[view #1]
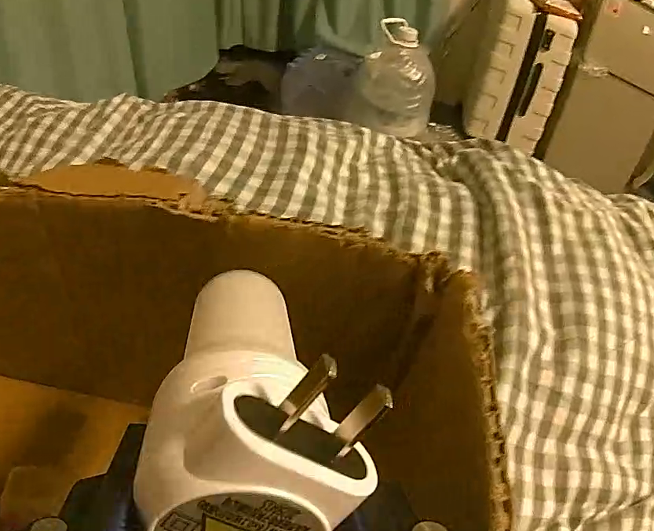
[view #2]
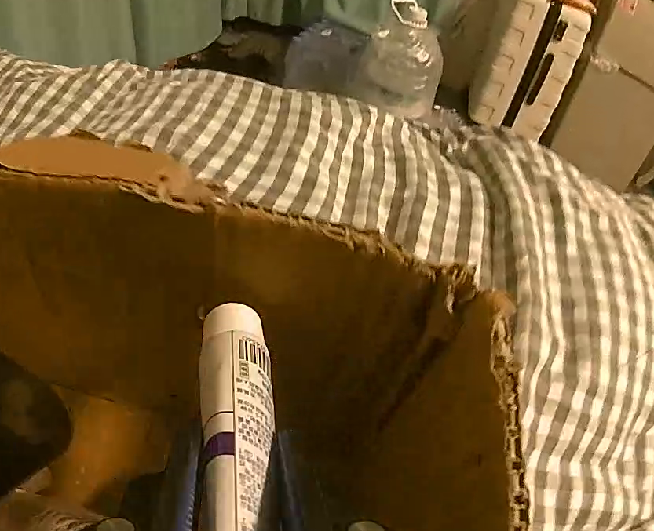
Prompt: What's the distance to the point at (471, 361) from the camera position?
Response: Somewhere near 12.7 cm.

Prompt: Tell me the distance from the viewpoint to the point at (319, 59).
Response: Close to 154.4 cm.

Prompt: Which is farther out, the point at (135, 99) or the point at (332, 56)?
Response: The point at (332, 56), by depth.

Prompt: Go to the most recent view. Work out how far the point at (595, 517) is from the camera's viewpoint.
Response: Approximately 22.8 cm.

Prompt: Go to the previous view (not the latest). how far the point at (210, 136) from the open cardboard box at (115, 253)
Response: About 25.8 cm apart.

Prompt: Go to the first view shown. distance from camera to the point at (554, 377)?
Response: The depth is 27.5 cm.

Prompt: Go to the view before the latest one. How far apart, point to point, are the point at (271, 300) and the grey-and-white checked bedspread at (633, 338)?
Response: They're about 29.5 cm apart.

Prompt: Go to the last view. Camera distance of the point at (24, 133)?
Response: Somewhere near 33.2 cm.

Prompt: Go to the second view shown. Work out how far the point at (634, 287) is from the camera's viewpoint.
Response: The depth is 31.1 cm.

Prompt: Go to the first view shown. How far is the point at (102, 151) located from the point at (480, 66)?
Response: My estimate is 153.3 cm.

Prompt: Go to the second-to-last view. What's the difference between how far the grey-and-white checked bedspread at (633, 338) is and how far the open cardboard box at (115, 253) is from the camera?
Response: I'd say 13.3 cm.

